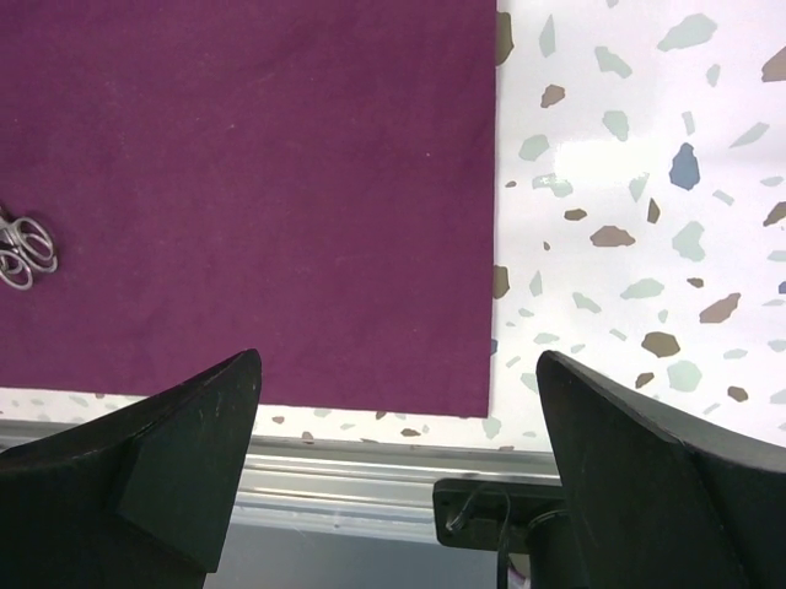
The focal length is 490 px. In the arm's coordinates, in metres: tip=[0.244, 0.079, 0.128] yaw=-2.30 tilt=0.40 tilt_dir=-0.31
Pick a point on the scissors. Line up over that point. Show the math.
Scissors: at (26, 242)
Where the gripper would land: (439, 226)
Offset right in the picture: about -0.259 m
Offset up in the picture: about -0.026 m
Picture right, in the arm's axes = (cos(yaw), sin(yaw)) = (cos(-2.30), sin(-2.30)) = (-0.666, -0.746)
Picture up, in the arm's axes = (-sin(yaw), cos(yaw)) = (0.746, -0.666)
Move = offset right * picture right + offset up * picture up = -0.259 * (-0.666, -0.746) + (-0.026) * (0.746, -0.666) = (0.153, 0.211) m
Goal = tip + move = (0.244, 0.079) + (0.153, 0.211) = (0.397, 0.290) m
Distance to move = sqrt(0.153^2 + 0.211^2) = 0.261 m
Lined up to begin with (within 0.02 m)? 0.261 >= 0.02, so no
